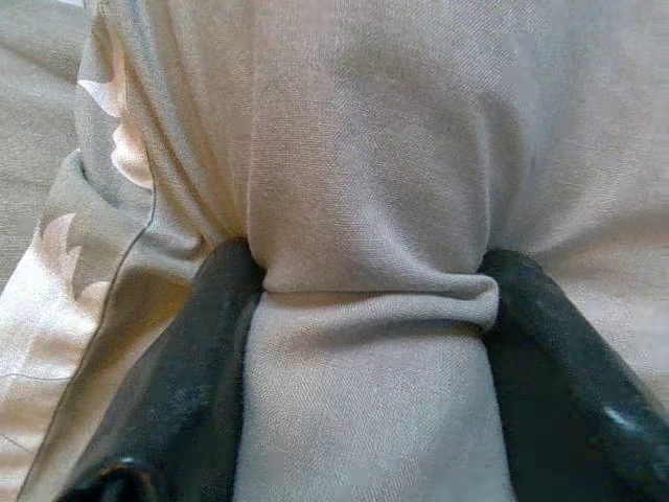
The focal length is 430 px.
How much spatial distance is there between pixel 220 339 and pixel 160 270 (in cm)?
3.8

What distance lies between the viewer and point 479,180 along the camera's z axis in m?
0.072

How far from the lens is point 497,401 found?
0.078m

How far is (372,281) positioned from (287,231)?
17mm

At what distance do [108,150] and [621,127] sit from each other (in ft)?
0.373

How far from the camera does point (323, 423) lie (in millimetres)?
68

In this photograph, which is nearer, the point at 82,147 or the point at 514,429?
the point at 514,429

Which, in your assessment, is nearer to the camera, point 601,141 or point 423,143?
point 423,143

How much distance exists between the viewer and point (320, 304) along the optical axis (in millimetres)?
74

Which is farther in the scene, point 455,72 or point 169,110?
point 169,110

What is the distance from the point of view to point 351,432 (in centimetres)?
6.6

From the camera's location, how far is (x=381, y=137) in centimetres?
6.4

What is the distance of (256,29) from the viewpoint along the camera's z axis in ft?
0.209

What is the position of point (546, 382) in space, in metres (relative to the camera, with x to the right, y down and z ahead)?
(0.033, 0.020, 0.065)

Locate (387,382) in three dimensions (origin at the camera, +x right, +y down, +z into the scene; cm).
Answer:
(0.8, 2.1, 7.0)

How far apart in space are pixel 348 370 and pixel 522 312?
0.102ft

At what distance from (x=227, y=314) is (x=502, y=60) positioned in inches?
2.34

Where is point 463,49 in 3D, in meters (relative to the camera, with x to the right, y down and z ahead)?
(0.019, -0.030, 0.062)

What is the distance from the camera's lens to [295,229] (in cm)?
7.1

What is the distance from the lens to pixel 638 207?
0.292 ft

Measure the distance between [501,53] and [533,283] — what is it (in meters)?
0.039
